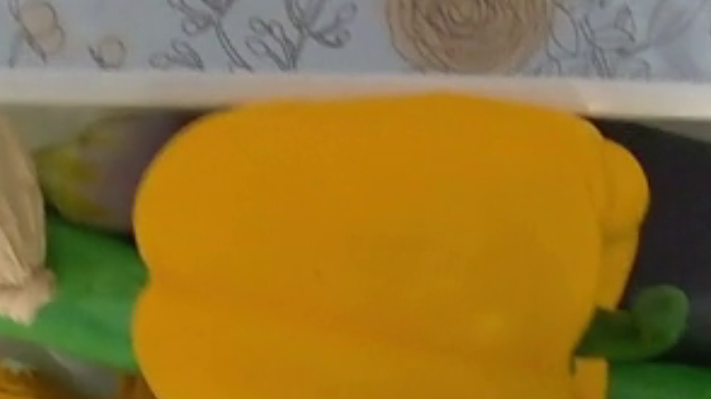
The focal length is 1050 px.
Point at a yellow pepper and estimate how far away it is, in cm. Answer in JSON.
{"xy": [383, 238], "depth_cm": 16.7}
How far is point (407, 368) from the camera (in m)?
0.170
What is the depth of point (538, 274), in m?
0.165
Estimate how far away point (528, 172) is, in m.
0.166
